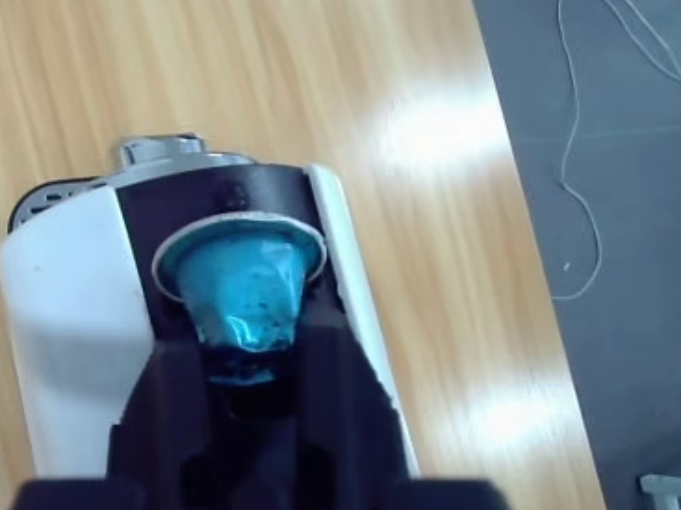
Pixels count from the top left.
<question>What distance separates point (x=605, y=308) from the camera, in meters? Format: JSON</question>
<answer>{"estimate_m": 1.8}</answer>
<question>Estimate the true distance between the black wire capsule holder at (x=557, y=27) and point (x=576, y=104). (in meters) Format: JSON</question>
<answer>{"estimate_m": null}</answer>
